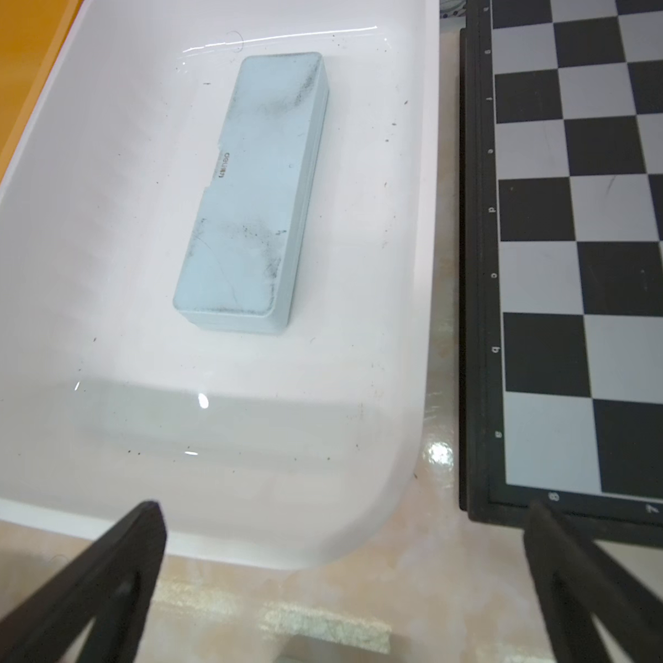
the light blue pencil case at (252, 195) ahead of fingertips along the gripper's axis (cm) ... 18
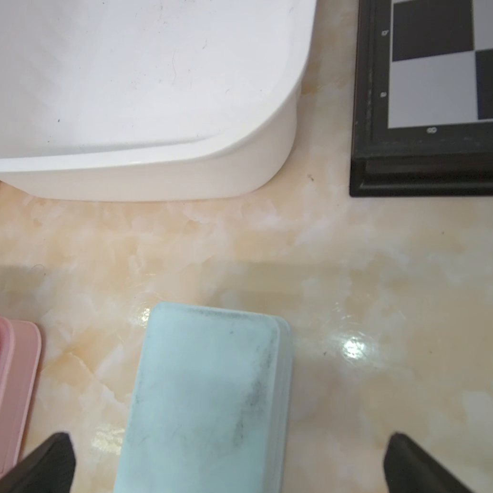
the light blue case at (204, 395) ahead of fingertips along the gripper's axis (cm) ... 4
